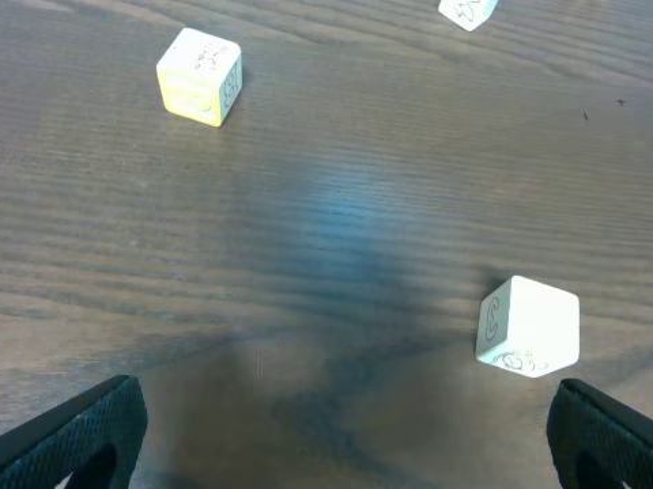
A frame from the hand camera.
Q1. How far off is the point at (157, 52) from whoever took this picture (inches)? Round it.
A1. 10 inches

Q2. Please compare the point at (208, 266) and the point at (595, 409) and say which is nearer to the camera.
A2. the point at (595, 409)

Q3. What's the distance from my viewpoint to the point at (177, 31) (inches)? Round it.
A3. 10 inches

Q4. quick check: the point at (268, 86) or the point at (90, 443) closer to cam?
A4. the point at (90, 443)

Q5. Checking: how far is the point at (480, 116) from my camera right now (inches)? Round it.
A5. 10 inches

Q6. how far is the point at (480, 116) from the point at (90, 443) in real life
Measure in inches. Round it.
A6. 10 inches

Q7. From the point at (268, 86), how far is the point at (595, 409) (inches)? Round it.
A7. 9 inches

